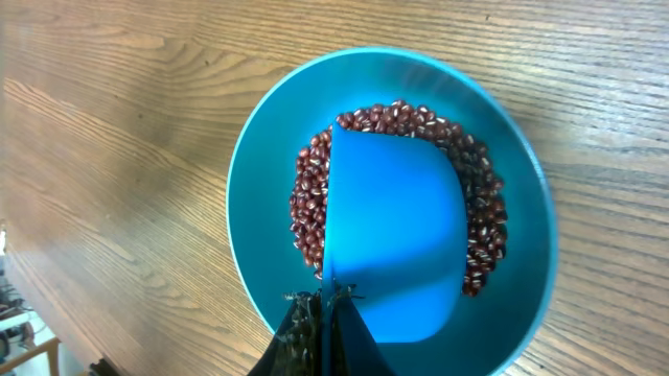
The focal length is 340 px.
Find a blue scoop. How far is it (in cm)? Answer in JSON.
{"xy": [395, 225], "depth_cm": 10.1}
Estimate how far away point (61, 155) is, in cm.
53.3
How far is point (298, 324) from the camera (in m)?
0.07
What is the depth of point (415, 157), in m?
0.12
